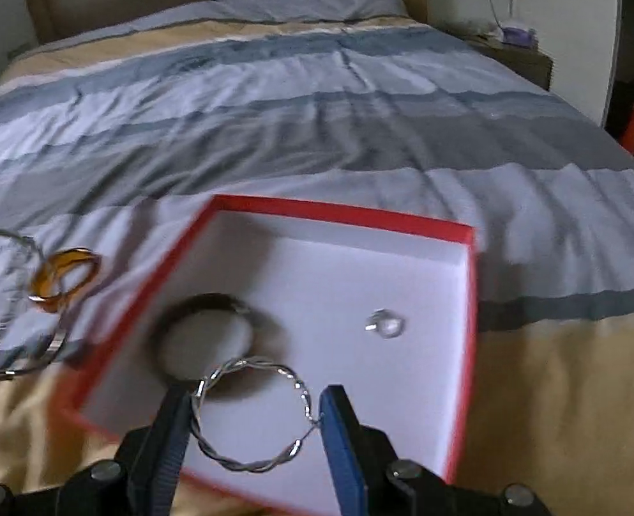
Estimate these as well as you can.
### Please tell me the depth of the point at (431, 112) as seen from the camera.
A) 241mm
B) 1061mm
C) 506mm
C)

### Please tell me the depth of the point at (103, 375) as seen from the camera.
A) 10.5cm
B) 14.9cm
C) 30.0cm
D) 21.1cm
D)

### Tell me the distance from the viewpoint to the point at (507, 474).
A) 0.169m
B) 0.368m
A)

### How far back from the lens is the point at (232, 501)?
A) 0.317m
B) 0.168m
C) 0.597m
B)

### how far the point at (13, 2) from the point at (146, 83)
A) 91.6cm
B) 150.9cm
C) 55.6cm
B)

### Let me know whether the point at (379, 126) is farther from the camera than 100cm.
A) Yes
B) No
B)

